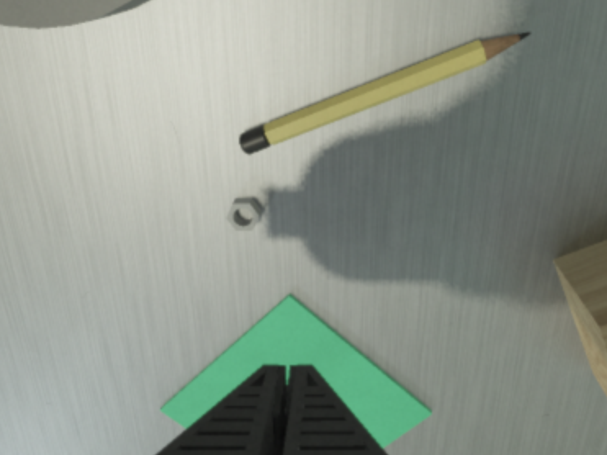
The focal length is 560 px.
Which is nearer to us in this shot, the nut at (238, 220) or the pencil at (377, 92)?
Answer:
the pencil
In terms of distance to the camera, which is greater: pixel (197, 148) or the tile at (303, 342)?
Answer:
the tile at (303, 342)
At what distance from the camera does pixel (321, 362) appear? No need to be exact. Spell it out.
Answer:
twenty-one centimetres
How far is pixel (326, 285) from where the picture was taken? No need to be exact. Spell it out.
Answer:
twenty centimetres
What depth does the camera see pixel (329, 272) at? No need to be exact. Spell it out.
Answer:
twenty centimetres
Does pixel (485, 229) sit beyond the 10 centimetres mark from the camera?
Answer:
yep
